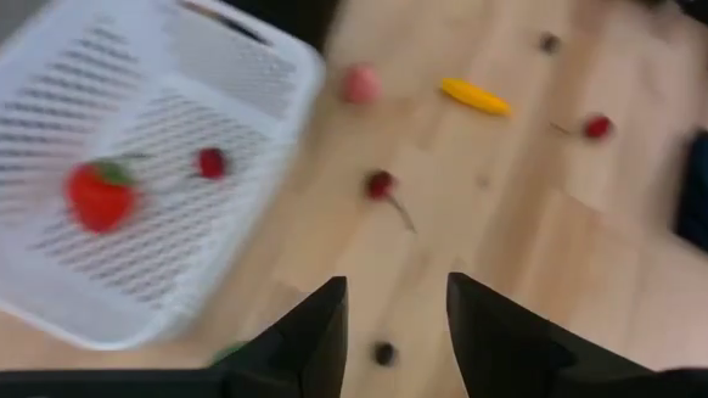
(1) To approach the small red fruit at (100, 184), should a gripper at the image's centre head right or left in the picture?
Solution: left
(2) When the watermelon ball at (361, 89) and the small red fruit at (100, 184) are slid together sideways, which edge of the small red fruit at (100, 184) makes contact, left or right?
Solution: right
